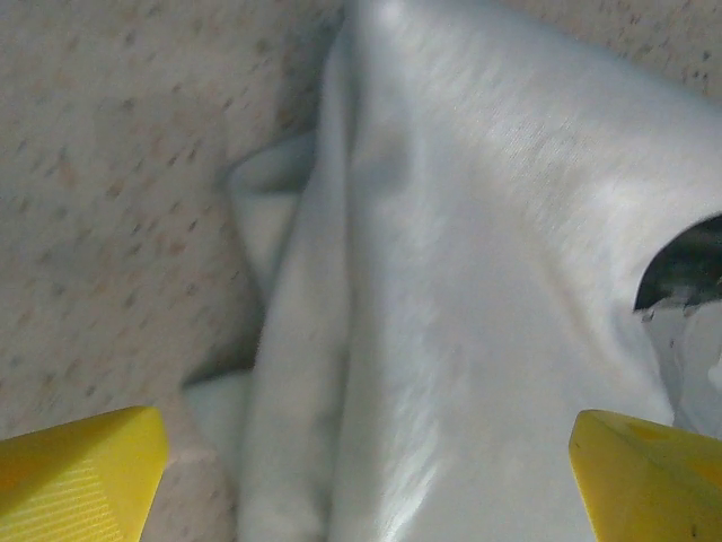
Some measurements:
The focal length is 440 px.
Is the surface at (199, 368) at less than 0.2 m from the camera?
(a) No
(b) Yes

b

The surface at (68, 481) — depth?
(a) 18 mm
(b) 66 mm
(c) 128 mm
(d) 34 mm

b

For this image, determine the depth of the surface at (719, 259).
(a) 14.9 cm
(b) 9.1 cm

a

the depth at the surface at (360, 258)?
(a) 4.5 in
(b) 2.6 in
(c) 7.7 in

a

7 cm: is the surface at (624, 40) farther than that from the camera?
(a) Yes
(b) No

a

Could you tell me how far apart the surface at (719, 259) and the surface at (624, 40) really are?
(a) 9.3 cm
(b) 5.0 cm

a

